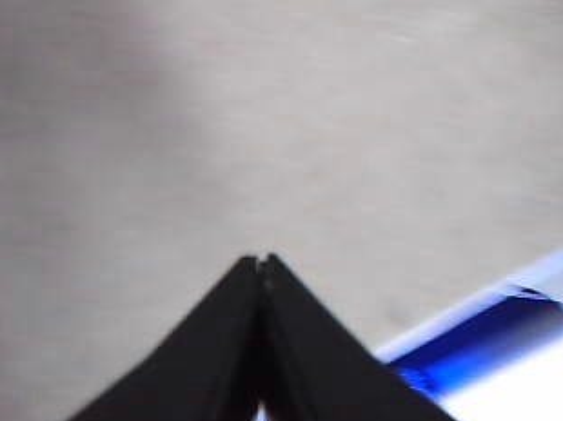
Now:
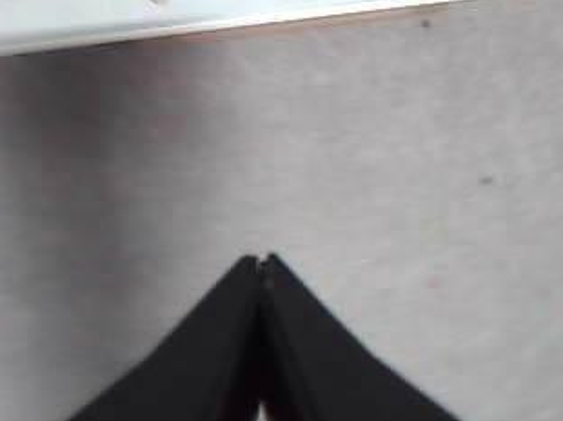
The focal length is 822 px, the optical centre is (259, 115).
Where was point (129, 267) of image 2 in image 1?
out of view
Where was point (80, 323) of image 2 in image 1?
out of view
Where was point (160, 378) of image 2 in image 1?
on the gripper
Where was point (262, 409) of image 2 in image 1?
on the gripper
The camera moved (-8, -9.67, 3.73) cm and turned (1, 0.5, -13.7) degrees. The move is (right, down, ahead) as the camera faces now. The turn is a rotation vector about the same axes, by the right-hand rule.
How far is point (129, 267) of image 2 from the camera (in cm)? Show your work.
In image 1: out of view, so can't triangulate
Depth by eye ≈ 30.0 cm
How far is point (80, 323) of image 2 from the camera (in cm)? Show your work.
In image 1: out of view, so can't triangulate
Depth by eye ≈ 29.2 cm
